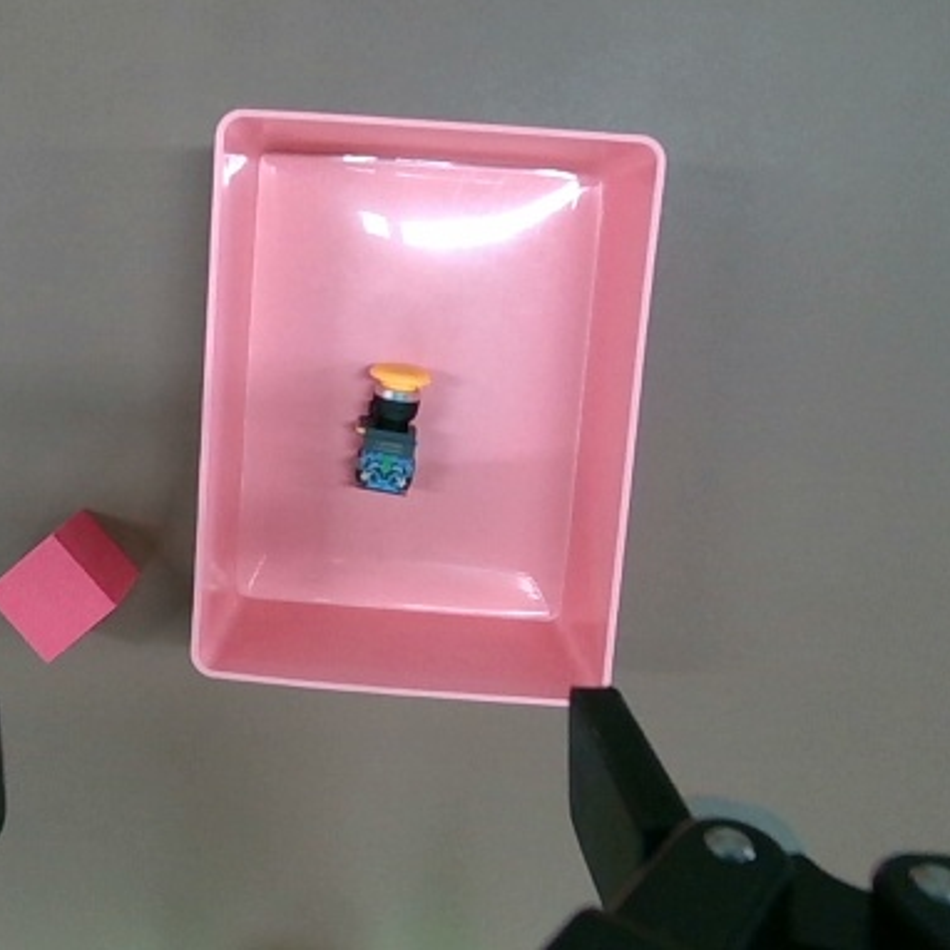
the button at <394, 431> forward offset from the gripper tips along the gripper's axis - 43 cm.
the button at <394, 431> lateral side vs the fingertips - Right.
